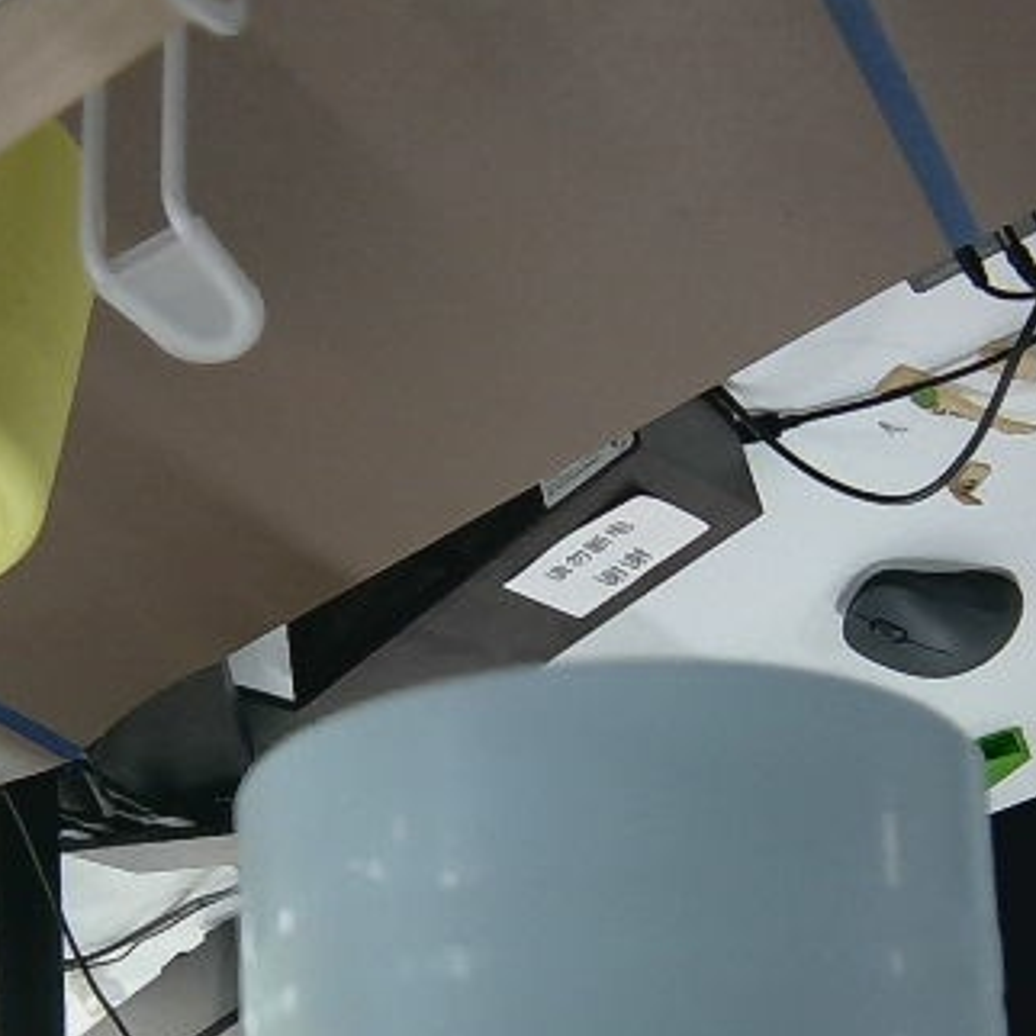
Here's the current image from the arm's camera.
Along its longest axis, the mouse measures 3.9in.
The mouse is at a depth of 32.0in.
